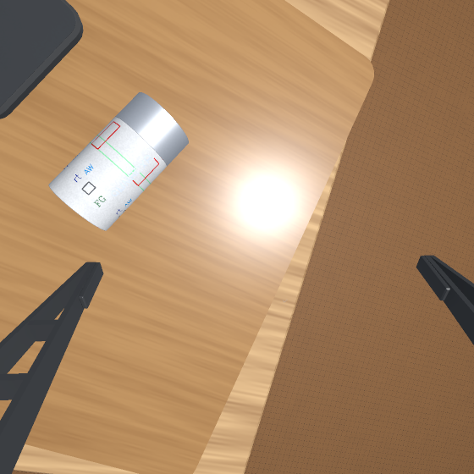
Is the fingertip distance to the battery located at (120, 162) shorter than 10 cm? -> Yes.
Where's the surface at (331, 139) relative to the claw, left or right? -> To grasp the surface at (331, 139), the jaws have to slide right.
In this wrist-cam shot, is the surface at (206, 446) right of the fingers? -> No.
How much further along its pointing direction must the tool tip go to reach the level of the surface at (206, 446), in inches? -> The fingertips would draw even with the surface at (206, 446) after a forward move of 0.3 in.
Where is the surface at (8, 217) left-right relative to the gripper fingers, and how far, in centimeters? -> Measured sideways from the fingers, the position of the surface at (8, 217) is 12.3 cm left.
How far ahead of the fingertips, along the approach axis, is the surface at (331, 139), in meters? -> The remaining forward travel before the fingers are even with the surface at (331, 139) is 0.118 m.
